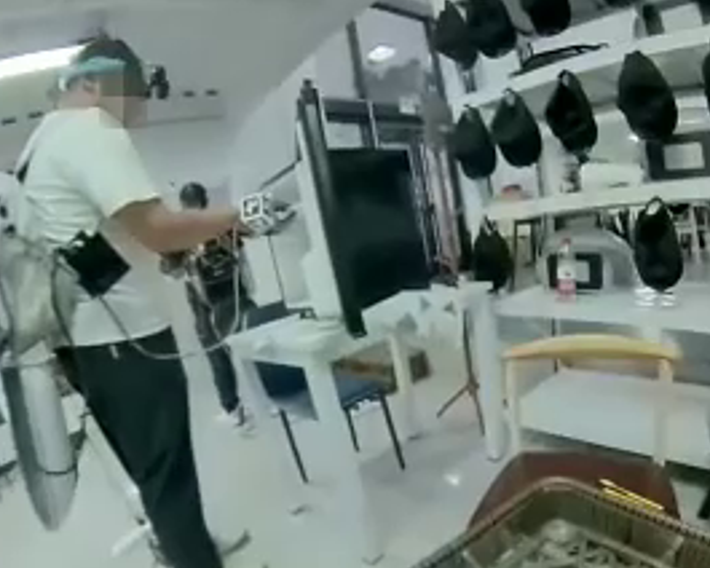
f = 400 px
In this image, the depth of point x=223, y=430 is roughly 103in.
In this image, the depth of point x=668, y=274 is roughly 38in.
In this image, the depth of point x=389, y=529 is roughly 49in.
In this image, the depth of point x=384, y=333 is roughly 45in.
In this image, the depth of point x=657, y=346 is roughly 27in.
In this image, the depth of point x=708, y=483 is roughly 37in.
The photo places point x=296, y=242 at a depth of 54in.
